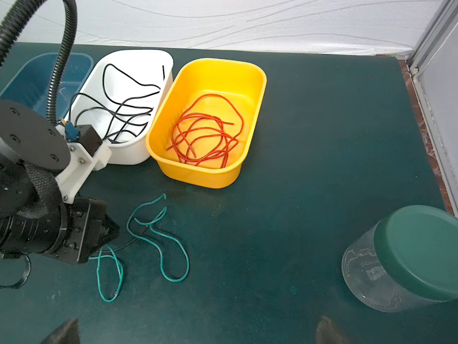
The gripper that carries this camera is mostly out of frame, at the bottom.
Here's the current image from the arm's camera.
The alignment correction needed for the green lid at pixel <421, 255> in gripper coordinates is 202 mm right and 54 mm down.
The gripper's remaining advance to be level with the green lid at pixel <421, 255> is 105 mm.
